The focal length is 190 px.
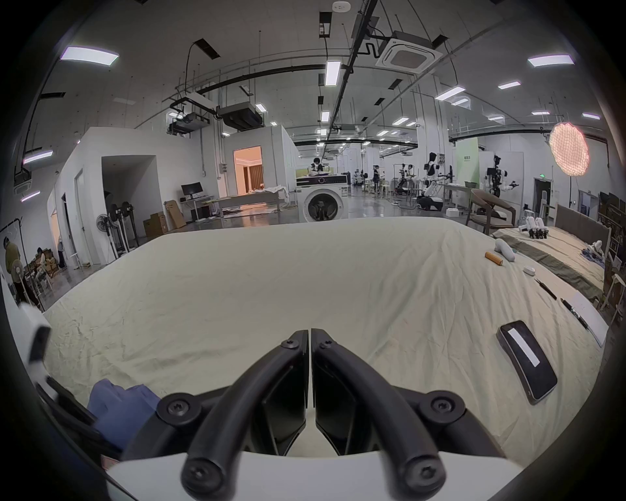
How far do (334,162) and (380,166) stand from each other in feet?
6.497

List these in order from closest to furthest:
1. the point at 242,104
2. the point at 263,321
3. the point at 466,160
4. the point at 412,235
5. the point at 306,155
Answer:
the point at 263,321
the point at 412,235
the point at 466,160
the point at 242,104
the point at 306,155

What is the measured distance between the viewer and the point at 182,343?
0.817 feet

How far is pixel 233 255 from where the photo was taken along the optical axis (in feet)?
2.024

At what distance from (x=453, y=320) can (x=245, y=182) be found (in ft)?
25.269

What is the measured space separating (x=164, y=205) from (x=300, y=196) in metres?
4.784

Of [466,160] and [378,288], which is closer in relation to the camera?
[378,288]

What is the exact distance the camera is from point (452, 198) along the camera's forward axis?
5183mm

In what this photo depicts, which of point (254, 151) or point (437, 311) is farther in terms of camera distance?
point (254, 151)

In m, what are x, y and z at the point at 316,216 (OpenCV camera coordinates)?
(0.039, -0.416, 2.208)

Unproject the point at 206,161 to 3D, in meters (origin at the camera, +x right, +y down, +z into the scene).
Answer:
(-3.893, -3.235, 5.520)

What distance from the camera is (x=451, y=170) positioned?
16.538ft

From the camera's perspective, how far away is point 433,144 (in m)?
5.204

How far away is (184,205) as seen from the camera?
5.052 meters

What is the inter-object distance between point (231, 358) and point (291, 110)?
31.763 ft

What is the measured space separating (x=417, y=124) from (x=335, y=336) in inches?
324.20

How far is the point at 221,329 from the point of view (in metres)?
0.291

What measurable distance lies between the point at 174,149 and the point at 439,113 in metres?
9.504

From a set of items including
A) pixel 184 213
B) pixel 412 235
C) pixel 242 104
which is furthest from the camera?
pixel 184 213

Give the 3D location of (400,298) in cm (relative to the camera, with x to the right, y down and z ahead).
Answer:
(17.4, 9.5, 33.8)

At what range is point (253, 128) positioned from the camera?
5809 mm

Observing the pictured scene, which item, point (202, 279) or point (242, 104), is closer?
point (202, 279)

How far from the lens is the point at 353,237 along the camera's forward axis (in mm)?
698
